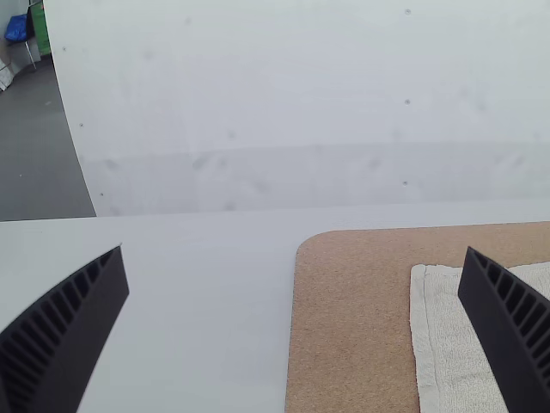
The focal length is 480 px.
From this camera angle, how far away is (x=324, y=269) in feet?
1.377

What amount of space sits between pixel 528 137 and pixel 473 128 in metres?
0.111

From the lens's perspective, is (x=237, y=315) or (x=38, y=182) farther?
(x=38, y=182)

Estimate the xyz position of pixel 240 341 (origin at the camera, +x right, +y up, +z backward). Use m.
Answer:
(-0.044, -0.099, -0.361)

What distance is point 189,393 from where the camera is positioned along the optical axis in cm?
32.1

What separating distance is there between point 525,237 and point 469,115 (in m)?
0.350

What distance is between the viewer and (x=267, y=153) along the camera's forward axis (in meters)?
0.784

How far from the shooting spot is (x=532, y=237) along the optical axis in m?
0.428

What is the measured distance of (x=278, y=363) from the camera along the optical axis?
34.1 cm

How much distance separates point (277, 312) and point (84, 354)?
29.3cm

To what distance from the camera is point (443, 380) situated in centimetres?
30.8

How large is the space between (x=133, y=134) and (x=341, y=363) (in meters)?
0.596

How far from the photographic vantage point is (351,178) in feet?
2.644

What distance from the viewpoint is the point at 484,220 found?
18.13 inches

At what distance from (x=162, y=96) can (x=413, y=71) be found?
0.403 meters

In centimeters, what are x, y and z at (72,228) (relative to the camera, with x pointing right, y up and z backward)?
(-26.6, -1.6, -50.6)

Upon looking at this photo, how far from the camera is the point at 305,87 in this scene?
2.336 feet

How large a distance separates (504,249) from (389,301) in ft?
0.443

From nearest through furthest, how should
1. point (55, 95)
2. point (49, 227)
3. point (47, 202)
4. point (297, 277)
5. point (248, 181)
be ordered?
point (297, 277) < point (49, 227) < point (248, 181) < point (47, 202) < point (55, 95)

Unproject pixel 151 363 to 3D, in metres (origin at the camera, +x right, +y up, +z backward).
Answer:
(-0.115, -0.118, -0.345)

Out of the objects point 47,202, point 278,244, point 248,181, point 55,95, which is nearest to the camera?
point 278,244

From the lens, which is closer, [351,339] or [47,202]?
[351,339]

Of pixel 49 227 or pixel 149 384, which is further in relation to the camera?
pixel 49 227
